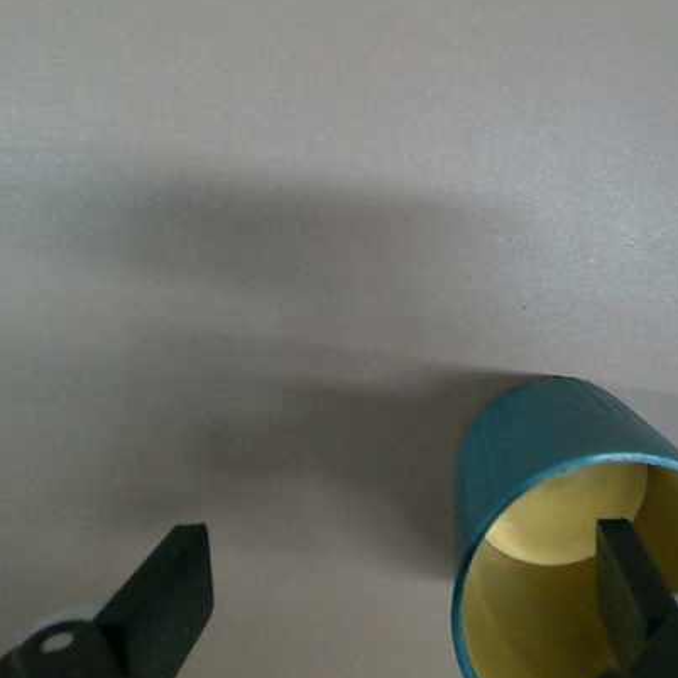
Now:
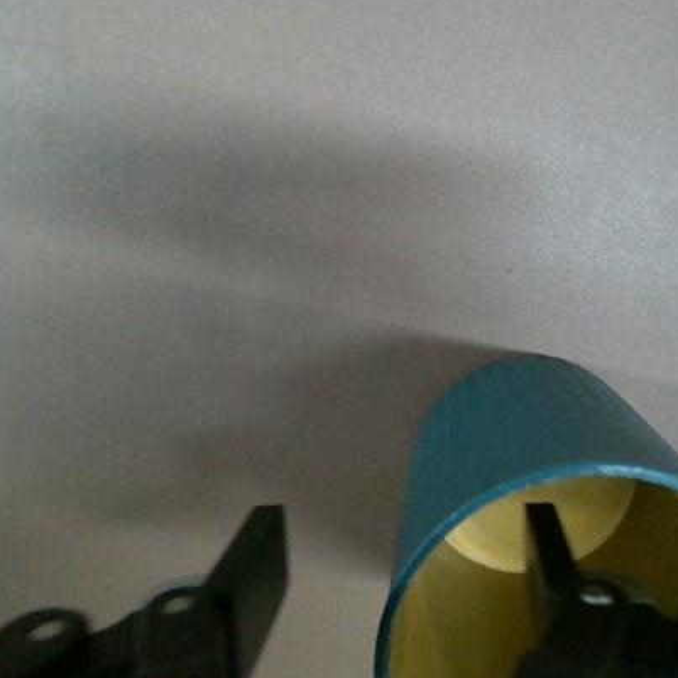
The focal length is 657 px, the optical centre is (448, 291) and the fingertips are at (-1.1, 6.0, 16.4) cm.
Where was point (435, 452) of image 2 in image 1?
[479, 460]
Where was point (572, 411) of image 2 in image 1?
[586, 418]
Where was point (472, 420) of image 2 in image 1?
[507, 432]
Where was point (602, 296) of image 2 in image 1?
[604, 322]
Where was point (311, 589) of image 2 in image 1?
[372, 594]
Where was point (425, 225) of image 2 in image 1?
[441, 271]
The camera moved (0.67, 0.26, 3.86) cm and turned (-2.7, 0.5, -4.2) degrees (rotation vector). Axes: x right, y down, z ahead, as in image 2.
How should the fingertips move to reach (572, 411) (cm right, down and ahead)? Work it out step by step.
Same point in image 1: (586, 418)
Lens distortion: small
With the camera's turn undone = (586, 418) rotated by (2.7, -0.5, 4.2) degrees = (570, 395)
Disparity in y = 395 - 411 = -16 px
Pixels from centre = 395 - 291 = 104 px
Depth = (focal length × move down - pixels from centre × move ahead) / disparity = (657 × 0.26 - 104 × 3.86) / (-16) = (170.82 - 401.44) / (-16) = -230.62 / (-16) = 14.4 cm
Right of the camera = (x - centre x) × depth / focal length = (572 - 448) × 14.4 / 657 = 2.7 cm
Down from the camera = (y - centre y) × depth / focal length = (411 - 291) × 14.4 / 657 = 2.6 cm
From the fingertips = (right, down, depth) - fingertips = (2.7, 2.6, 14.4) - (-1.1, 6.0, 16.4) = (3.8, -3.4, -2.0) cm
Is that point where the fingertips would close? no
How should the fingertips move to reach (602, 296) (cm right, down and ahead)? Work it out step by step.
Same point in image 1: (604, 322)
Lens distortion: small
With the camera's turn undone = (604, 322) rotated by (2.7, -0.5, 4.2) degrees = (596, 302)
Disparity in x = 596 - 602 = -6 px, too small to triangulate
Depth by eye ≈ 20.7 cm
Right of the camera = (x - centre x) × depth / focal length = (602 - 448) × 20.7 / 657 = 4.9 cm
Down from the camera = (y - centre y) × depth / focal length = (296 - 291) × 20.7 / 657 = 0.2 cm
From the fingertips = (right, down, depth) - fingertips = (4.9, 0.2, 20.7) - (-1.1, 6.0, 16.4) = (6.0, -5.8, 4.3) cm
Is that point where the fingertips would close? no
